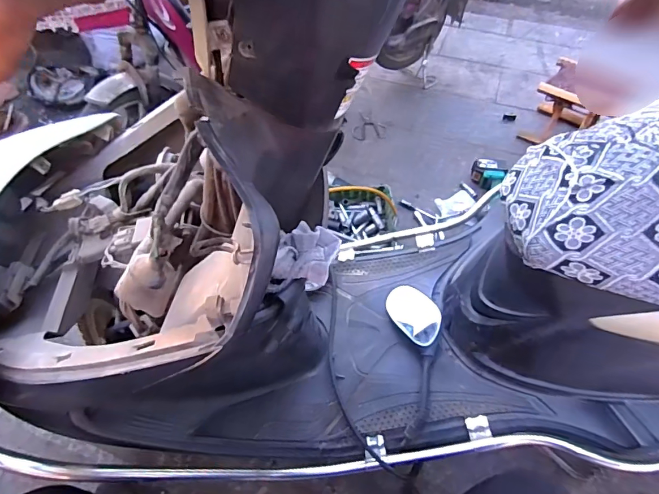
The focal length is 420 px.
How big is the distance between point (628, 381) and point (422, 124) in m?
1.318

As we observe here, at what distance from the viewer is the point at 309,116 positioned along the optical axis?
339mm

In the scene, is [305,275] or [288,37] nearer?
[288,37]

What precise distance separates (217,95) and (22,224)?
48.8 cm

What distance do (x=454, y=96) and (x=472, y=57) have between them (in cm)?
42.4

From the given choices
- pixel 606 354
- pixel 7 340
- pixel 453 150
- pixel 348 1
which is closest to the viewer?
pixel 348 1

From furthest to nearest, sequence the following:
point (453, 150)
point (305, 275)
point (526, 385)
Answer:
point (453, 150) → point (526, 385) → point (305, 275)

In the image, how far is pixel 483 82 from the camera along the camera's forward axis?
1936 mm

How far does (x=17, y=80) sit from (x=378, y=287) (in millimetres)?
1798

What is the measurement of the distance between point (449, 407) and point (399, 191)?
939mm

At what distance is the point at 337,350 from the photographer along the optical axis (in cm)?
83.4

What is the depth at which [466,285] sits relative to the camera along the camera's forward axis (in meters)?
0.808

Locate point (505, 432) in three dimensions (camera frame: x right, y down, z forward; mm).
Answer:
(295, 312, 710)

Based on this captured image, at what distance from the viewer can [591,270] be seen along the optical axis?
527 mm

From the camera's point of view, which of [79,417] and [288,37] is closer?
[288,37]

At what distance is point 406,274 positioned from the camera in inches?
36.14

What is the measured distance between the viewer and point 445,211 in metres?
1.444

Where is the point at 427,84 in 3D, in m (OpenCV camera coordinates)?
(0.439, -0.727, 1.888)

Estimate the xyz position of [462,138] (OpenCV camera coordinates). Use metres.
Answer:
(0.532, -0.434, 1.692)

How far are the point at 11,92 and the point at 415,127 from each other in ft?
5.440

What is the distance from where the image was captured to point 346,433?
74.2cm

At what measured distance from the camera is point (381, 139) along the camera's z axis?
1.703 metres

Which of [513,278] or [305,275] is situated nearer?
[305,275]
